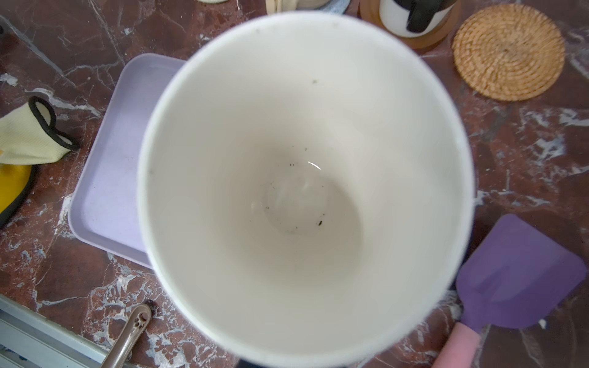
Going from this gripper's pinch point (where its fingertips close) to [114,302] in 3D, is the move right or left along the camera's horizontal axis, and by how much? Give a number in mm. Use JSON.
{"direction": "left", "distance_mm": 191}

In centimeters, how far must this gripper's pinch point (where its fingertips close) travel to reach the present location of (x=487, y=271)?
20.2

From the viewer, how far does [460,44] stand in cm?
22.9

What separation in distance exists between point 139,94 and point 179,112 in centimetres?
27.4

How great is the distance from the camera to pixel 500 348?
0.620ft

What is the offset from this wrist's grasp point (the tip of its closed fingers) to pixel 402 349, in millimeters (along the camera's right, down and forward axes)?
(111, 95, 102)

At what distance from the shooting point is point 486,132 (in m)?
0.218

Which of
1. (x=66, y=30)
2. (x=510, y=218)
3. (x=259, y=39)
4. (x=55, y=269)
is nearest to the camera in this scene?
(x=259, y=39)

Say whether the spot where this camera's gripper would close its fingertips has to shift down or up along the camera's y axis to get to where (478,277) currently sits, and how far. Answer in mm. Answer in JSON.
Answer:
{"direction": "down", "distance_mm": 27}

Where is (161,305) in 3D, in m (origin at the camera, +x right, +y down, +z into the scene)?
(-0.135, 0.122, 0.226)

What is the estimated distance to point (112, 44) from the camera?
0.283 m

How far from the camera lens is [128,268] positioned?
0.236 meters

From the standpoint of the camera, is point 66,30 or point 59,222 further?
point 66,30

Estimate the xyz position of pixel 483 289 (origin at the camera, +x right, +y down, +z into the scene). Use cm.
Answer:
(17.7, 8.7, 18.6)

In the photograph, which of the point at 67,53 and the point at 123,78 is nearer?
the point at 123,78

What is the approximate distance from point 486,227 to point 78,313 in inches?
17.53

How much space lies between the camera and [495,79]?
0.219m

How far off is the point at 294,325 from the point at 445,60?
11.81 inches

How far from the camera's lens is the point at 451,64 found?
0.232 m

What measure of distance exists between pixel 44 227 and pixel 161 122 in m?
0.338

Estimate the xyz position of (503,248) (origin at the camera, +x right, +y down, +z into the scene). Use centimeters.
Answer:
(19.1, 5.2, 18.2)

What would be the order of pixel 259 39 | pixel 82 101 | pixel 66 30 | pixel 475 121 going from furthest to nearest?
pixel 66 30 → pixel 82 101 → pixel 475 121 → pixel 259 39

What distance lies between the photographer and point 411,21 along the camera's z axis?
0.621ft

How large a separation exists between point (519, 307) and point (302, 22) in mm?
271

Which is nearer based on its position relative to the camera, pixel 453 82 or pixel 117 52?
pixel 453 82

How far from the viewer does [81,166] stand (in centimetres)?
26.1

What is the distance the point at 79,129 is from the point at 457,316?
0.473 metres
